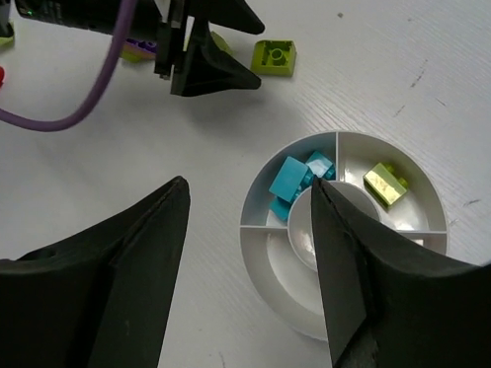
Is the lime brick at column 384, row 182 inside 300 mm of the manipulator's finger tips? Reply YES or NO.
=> YES
